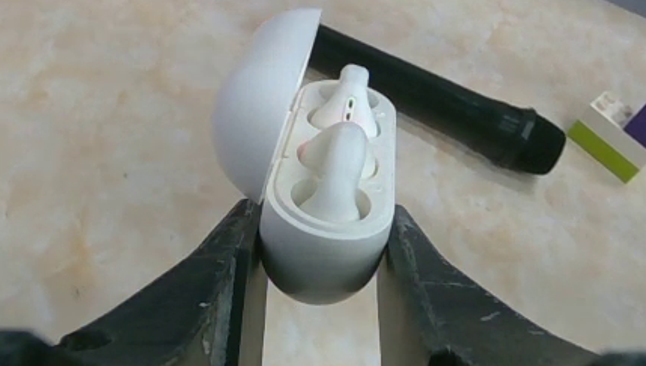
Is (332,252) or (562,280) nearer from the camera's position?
(332,252)

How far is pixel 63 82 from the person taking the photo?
18.11 inches

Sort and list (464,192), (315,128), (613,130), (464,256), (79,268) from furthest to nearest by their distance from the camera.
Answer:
(613,130)
(464,192)
(464,256)
(79,268)
(315,128)

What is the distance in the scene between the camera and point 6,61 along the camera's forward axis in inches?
18.02

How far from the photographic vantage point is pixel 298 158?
120mm

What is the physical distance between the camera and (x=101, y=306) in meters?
0.375

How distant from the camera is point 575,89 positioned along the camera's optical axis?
0.602 m

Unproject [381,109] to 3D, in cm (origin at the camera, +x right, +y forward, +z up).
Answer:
(1.3, 14.1, 1.6)

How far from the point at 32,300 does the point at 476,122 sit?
0.327 metres

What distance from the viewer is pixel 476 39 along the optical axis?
24.01 inches

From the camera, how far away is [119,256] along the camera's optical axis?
39.5cm

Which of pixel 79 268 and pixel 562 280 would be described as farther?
pixel 562 280

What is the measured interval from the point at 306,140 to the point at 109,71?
15.42 inches

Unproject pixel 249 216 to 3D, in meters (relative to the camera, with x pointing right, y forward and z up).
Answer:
(-0.015, 0.131, -0.006)

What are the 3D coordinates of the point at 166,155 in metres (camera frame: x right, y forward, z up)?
(-0.107, 0.445, 0.019)

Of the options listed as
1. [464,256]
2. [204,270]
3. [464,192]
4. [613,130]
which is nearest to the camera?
[204,270]

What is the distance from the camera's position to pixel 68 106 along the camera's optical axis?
1.474 ft

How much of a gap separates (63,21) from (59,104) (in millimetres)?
86

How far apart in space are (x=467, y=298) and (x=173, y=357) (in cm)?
4.4

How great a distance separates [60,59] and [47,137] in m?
0.074

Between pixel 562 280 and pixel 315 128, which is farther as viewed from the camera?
pixel 562 280

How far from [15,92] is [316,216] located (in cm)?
40.0

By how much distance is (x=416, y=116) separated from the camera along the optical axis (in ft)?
1.688
